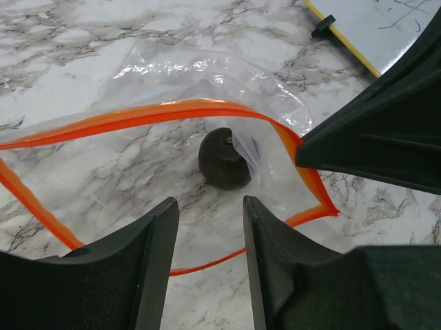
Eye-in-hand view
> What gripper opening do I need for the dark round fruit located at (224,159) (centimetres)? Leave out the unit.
4.4
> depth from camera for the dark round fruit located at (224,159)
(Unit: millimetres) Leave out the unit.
262
